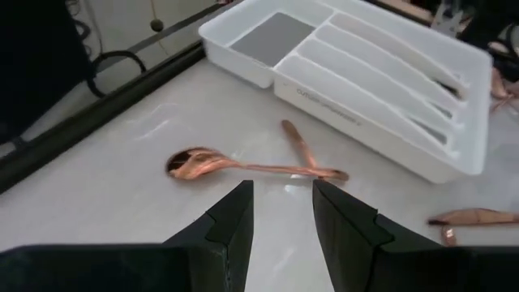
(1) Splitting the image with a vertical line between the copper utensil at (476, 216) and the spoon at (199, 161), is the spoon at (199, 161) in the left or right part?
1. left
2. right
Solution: 1
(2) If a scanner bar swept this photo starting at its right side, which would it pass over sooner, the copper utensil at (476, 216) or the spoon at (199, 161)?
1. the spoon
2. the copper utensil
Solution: 2
